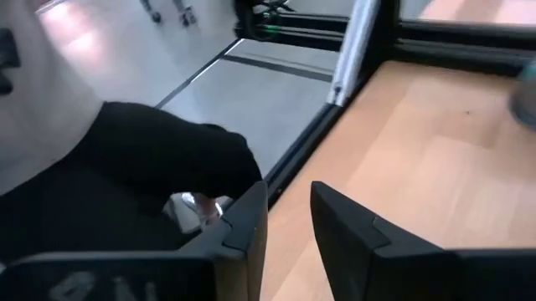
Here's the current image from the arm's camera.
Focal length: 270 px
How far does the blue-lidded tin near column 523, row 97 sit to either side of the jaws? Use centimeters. The lateral offset of the blue-lidded tin from the gripper fingertips is 22.8 centimetres right.
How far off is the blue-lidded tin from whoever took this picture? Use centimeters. From the lens, the blue-lidded tin is about 24.8 centimetres away.
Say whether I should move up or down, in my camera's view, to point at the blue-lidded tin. In my own camera frame, to point at the blue-lidded tin I have to go up.
